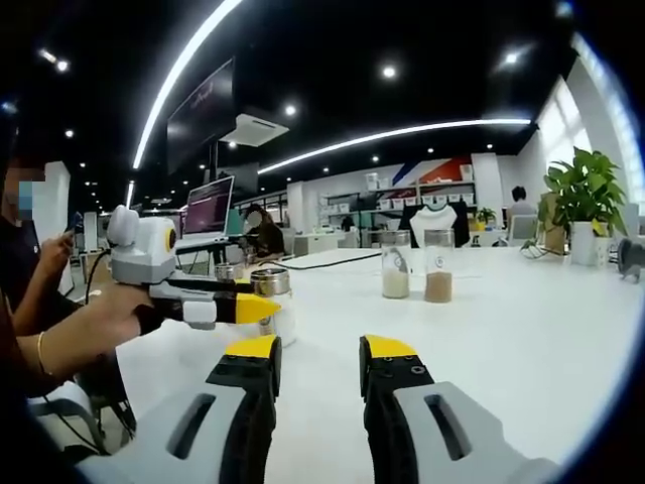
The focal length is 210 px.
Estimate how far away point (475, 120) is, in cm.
241.9
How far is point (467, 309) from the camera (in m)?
0.263
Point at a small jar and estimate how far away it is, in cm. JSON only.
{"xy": [395, 242], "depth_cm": 35.0}
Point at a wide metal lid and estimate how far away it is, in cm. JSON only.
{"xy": [269, 282], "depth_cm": 22.8}
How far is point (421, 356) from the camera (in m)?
0.178
